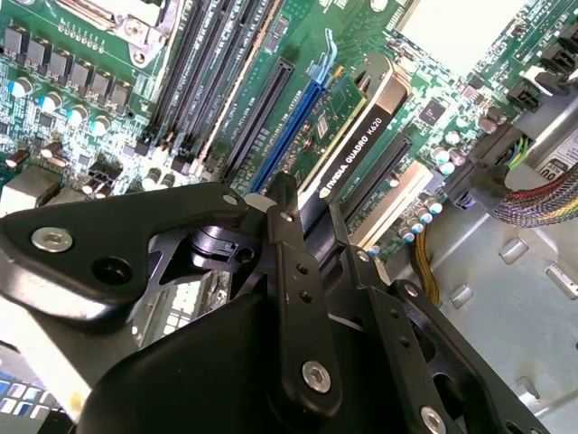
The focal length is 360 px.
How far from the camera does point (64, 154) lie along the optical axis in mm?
211

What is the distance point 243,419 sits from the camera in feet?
0.193

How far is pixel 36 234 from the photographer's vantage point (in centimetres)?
6.6

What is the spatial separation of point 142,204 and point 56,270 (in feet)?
0.097

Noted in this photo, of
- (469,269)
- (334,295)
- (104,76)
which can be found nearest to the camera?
(334,295)

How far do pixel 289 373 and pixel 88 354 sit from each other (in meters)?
0.035

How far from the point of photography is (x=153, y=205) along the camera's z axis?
90 mm

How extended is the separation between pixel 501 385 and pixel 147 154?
20.0 cm

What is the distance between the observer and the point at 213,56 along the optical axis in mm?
184

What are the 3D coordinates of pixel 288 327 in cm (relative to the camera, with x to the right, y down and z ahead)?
(0.0, 2.2, 7.2)

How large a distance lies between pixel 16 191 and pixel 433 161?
9.44 inches

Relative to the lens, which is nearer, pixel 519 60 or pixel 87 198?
pixel 519 60

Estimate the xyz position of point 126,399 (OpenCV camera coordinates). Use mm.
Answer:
(-24, 27, 53)

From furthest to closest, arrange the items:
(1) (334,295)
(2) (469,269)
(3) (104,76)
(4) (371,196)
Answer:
(4) (371,196) > (2) (469,269) > (3) (104,76) > (1) (334,295)

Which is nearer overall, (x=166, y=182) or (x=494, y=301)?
(x=494, y=301)

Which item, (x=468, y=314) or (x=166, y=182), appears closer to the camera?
(x=468, y=314)

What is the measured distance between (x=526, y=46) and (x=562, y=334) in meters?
0.146

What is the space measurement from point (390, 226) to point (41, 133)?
8.79 inches

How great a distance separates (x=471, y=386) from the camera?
0.088m

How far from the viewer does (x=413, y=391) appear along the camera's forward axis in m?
0.070

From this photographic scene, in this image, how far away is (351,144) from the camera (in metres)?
0.138

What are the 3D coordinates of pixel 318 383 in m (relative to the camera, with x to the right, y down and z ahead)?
(0.005, 0.030, 0.063)

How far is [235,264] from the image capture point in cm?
11.3
